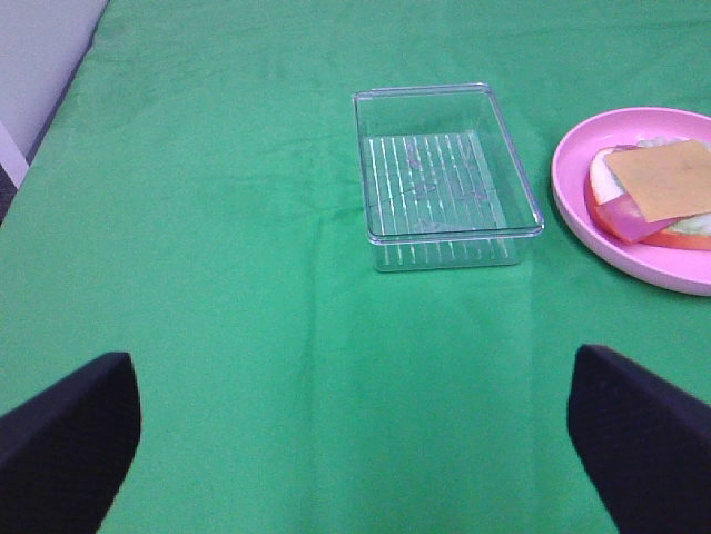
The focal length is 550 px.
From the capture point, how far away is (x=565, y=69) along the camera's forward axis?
62.6 cm

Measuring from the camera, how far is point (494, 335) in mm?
412

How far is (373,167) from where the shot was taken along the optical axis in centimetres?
52.7

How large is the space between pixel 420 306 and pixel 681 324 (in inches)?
7.60

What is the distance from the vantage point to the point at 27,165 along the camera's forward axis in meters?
0.57

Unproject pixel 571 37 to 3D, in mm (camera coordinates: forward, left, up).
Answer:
(670, -265, 282)

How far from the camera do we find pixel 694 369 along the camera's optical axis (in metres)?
0.39

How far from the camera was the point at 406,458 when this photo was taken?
358mm

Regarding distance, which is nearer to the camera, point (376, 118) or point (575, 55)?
point (376, 118)

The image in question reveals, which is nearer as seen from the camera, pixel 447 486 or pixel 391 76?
pixel 447 486

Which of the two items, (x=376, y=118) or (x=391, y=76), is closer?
(x=376, y=118)

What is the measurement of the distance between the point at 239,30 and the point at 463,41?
0.28m

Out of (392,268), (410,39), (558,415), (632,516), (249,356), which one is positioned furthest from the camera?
(410,39)

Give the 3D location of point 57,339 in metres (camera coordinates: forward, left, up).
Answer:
(0.416, 0.223, -0.054)

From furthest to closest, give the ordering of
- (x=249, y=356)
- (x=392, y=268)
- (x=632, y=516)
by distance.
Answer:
(x=392, y=268) → (x=249, y=356) → (x=632, y=516)

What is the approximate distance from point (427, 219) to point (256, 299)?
16.5 centimetres

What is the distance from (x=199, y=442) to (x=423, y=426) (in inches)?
5.80

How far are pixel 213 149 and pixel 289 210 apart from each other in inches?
4.77

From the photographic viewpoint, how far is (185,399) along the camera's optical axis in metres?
0.39

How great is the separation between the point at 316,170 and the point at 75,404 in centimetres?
44.7

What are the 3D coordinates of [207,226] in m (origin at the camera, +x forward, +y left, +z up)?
(0.485, 0.131, 0.036)

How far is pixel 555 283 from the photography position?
1.447 feet

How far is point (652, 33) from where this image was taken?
671 mm
